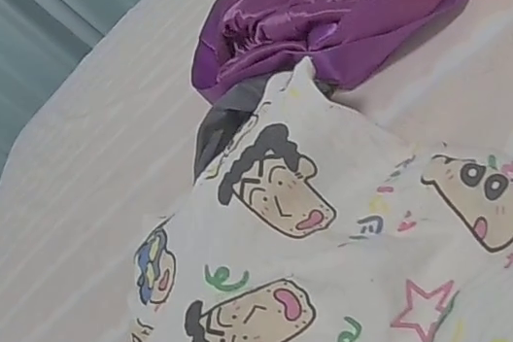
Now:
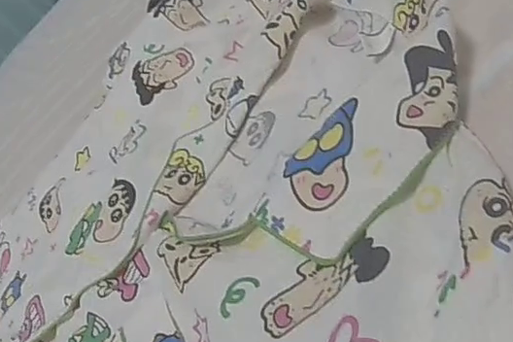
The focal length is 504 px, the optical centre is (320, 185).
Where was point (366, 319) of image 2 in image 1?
out of view
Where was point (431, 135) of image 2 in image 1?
out of view
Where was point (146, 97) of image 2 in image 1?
out of view
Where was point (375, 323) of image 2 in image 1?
out of view
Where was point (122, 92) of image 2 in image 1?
out of view
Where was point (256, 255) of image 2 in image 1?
out of view
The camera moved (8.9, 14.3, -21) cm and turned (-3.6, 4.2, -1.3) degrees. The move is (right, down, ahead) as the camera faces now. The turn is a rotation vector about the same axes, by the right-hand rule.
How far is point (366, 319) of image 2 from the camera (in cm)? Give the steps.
Match in image 1: out of view, so can't triangulate
Depth ≈ 18.8 cm
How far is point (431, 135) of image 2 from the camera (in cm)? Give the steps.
Match in image 1: out of view, so can't triangulate
Depth ≈ 21.9 cm
